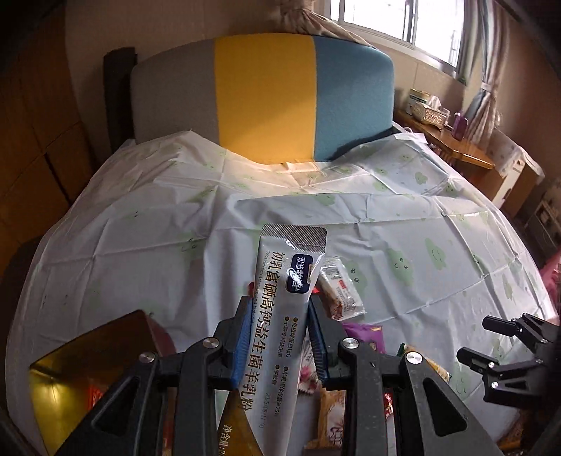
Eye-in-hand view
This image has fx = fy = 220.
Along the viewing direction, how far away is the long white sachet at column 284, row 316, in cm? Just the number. 10.2
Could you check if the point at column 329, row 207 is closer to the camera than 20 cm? No.
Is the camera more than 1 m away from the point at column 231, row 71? No.
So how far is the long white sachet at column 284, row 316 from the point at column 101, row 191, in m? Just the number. 0.612
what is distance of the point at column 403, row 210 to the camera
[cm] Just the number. 37.7
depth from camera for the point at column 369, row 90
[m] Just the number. 0.655
